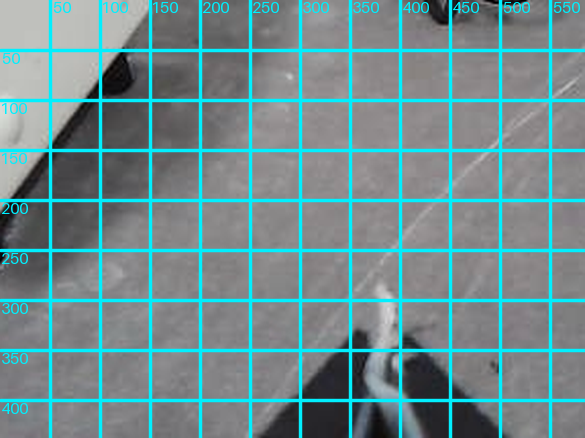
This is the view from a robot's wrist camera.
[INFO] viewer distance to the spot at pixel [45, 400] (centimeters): 30.4
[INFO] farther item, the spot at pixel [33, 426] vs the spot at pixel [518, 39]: spot at pixel [518, 39]
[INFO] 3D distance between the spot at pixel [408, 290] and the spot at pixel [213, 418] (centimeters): 8.0
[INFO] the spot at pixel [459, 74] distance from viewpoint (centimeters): 44.3
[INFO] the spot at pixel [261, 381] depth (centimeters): 29.5
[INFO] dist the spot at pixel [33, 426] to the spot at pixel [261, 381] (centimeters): 7.0
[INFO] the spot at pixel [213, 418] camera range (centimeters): 28.6
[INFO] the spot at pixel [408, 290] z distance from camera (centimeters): 31.9
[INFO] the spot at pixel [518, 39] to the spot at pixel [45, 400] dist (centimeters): 29.3
